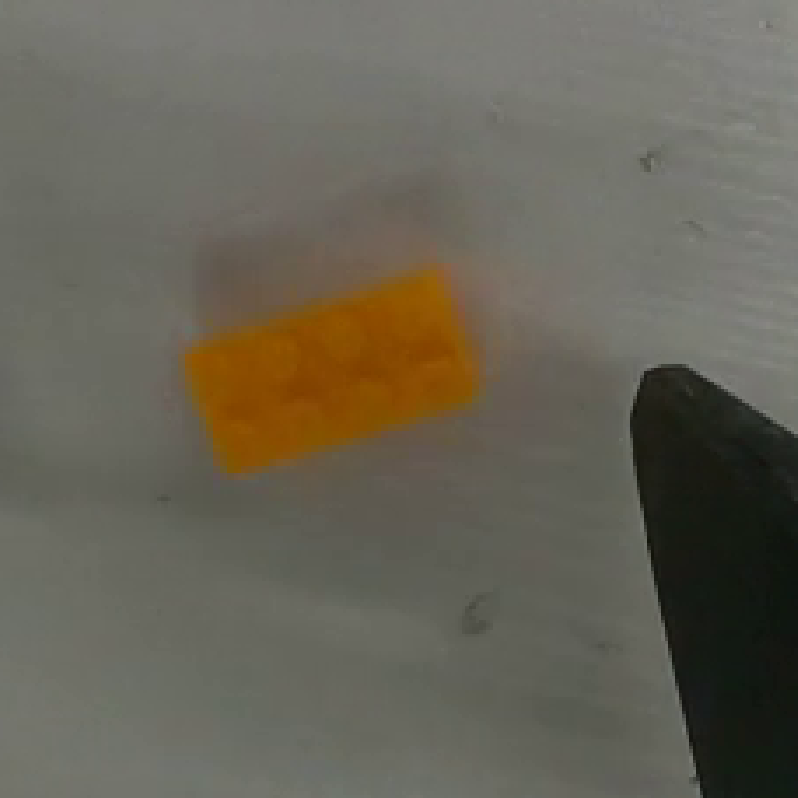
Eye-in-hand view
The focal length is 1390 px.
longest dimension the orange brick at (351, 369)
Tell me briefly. Roughly 1.3 in.
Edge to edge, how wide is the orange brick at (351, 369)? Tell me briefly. That'd be about 0.6 in.
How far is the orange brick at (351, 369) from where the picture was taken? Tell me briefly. It's about 6.4 in away.
